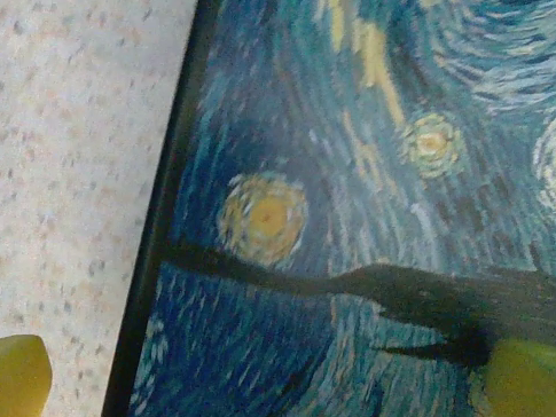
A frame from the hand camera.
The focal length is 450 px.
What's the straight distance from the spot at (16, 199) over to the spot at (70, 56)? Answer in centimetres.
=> 5.5 cm.
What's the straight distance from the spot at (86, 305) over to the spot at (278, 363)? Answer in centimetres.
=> 9.4 cm.
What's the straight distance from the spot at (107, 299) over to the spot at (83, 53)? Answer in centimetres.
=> 9.0 cm.
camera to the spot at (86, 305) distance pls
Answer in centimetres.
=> 16.1 cm.
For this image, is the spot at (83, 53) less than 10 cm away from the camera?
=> No.
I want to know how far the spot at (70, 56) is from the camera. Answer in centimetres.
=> 15.4 cm.
